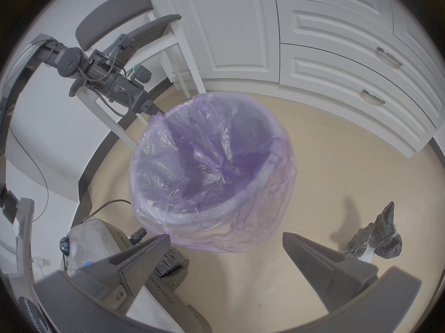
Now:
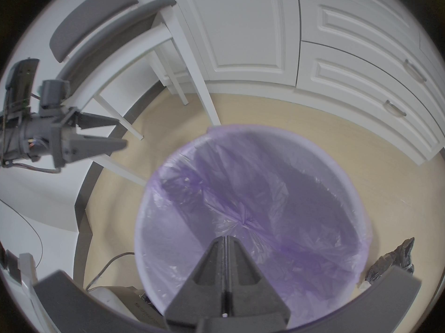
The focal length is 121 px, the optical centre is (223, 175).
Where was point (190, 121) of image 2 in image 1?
hidden
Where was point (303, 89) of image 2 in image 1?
[286, 85]
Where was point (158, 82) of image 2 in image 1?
[166, 78]
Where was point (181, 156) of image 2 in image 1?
[173, 111]
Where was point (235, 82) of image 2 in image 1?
[230, 80]
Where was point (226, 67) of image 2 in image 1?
[222, 67]
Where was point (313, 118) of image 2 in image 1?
[294, 109]
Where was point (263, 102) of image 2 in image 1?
[253, 97]
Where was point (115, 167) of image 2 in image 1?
[125, 137]
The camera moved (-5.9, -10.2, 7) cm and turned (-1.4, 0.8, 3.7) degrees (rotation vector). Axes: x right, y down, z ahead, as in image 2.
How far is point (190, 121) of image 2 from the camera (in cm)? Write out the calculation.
In image 1: hidden, so can't triangulate
Depth ~ 54.0 cm
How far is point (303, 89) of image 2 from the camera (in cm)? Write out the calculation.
In image 1: (286, 85)
Lens distortion: too large to triangulate
Depth ~ 35.3 cm
